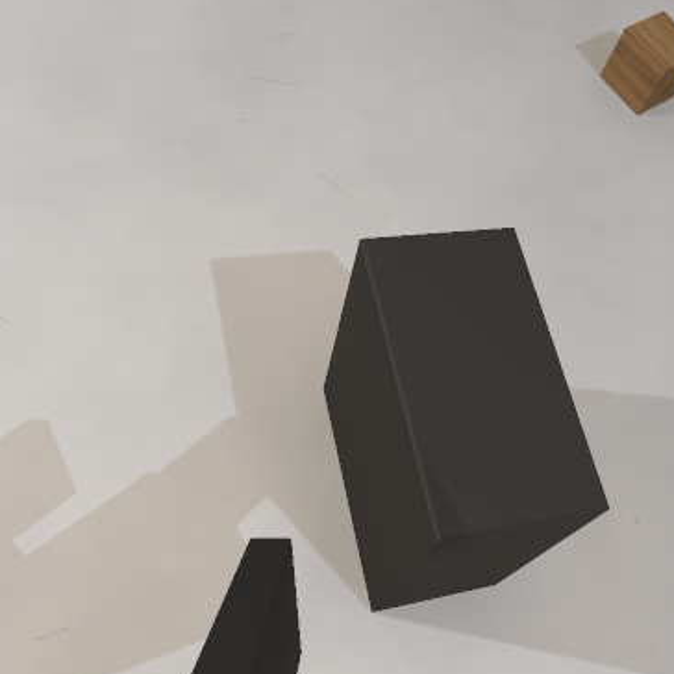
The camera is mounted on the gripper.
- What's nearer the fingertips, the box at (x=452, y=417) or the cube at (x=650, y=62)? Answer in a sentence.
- The box is nearest.
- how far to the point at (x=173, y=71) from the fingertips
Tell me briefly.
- Approximately 291 millimetres.
